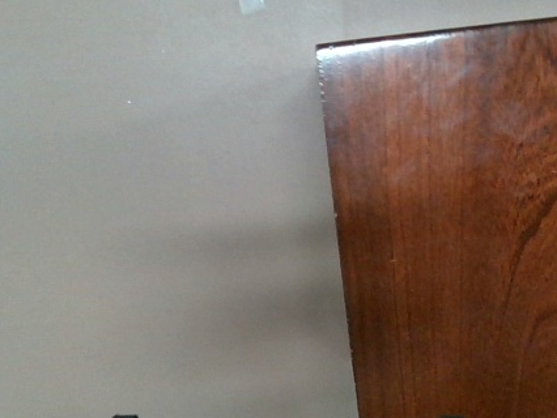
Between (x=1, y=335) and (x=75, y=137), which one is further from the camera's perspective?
(x=1, y=335)

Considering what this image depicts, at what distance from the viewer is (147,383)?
617mm

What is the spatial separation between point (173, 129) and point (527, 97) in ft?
1.18

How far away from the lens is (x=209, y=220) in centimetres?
57.2

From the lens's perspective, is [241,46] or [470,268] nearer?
[470,268]

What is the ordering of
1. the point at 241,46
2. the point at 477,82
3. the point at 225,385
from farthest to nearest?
the point at 225,385
the point at 241,46
the point at 477,82

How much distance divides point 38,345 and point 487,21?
0.62 metres

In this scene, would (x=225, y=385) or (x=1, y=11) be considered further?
(x=225, y=385)

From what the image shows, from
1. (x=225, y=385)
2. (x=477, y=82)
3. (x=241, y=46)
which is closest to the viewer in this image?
(x=477, y=82)

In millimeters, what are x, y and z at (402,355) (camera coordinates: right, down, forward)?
(92, 110, 367)

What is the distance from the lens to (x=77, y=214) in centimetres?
58.1

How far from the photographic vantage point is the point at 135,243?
0.58 m

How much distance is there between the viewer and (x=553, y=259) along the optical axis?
34.7 cm

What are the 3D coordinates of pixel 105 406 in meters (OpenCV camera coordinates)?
(-0.212, 0.244, 0.627)

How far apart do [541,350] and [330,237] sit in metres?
0.26

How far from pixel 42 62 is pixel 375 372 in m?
0.46

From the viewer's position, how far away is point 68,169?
1.876 feet

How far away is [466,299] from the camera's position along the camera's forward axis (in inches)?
14.02

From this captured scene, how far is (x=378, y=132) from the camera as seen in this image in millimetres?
337

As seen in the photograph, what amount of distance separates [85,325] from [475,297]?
0.45 m

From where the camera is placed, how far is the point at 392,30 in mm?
520

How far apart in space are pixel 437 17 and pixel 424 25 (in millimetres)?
15

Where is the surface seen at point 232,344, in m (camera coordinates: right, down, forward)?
(-0.054, 0.161, 0.599)
